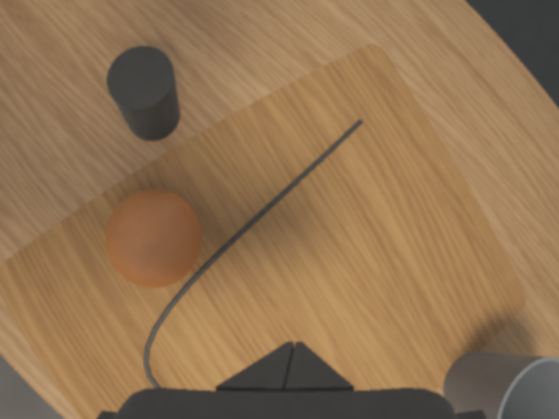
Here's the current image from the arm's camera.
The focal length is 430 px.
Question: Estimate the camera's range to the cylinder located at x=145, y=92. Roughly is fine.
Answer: about 248 millimetres

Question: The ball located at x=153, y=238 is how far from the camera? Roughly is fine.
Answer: about 250 millimetres

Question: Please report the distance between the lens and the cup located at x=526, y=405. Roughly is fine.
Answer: about 298 millimetres

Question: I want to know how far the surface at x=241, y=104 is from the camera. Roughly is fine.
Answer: about 337 millimetres

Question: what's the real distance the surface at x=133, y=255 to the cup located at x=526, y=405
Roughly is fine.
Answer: about 335 millimetres

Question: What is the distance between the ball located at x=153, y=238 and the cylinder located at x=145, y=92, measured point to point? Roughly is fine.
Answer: about 89 millimetres

